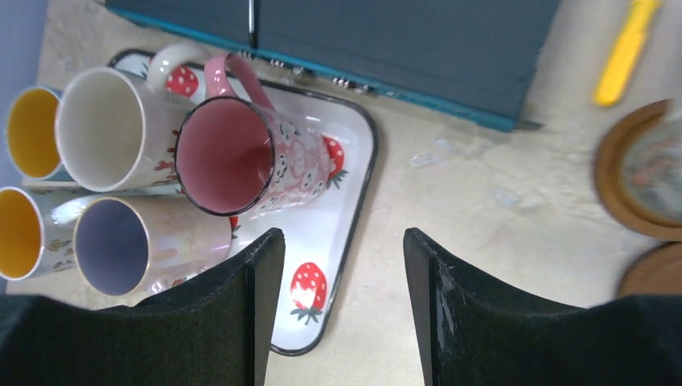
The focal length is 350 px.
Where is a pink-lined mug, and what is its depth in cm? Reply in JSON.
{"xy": [235, 160], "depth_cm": 30.5}
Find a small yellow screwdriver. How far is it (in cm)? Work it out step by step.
Location: (628, 46)
Endpoints: (614, 46), (637, 56)
Apparent span = √((637 − 614)² + (56 − 46)²) = 25 px
Physical span ≈ 1.8 cm
Depth = focal length × physical span ÷ apparent span = 350 × 1.8 ÷ 25 = 25.2 cm
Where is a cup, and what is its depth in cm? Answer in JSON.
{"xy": [121, 114], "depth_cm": 30.9}
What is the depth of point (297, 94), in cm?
35.2
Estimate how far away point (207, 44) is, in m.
0.391
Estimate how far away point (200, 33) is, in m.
0.346
